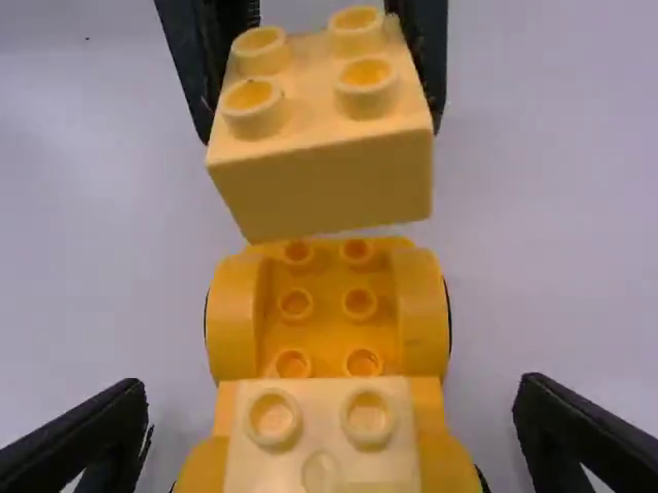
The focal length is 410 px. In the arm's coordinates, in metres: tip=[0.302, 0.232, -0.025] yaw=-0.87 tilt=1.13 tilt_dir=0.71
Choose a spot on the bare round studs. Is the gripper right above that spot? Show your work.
Bare round studs: pixel (359, 304)
Spot straight below the gripper: (333, 398)
Offset right in the picture ≈ 0.008 m
Offset up in the picture ≈ 0.020 m
Picture right, in the arm's axes = (cos(yaw), sin(yaw)) = (cos(-0.87), sin(-0.87)) = (0.645, -0.764)
Picture up, in the arm's axes = (-sin(yaw), cos(yaw)) = (0.764, 0.645)
Move = offset right * picture right + offset up * picture up = 0.008 * (0.645, -0.764) + 0.020 * (0.764, 0.645) = (0.020, 0.007) m
Goal = tip + move = (0.302, 0.232) + (0.020, 0.007) = (0.322, 0.239) m
Length of the move = sqrt(0.020^2 + 0.007^2) = 0.021 m
Lined up (within 0.02 m)? 0.021 >= 0.02, so no
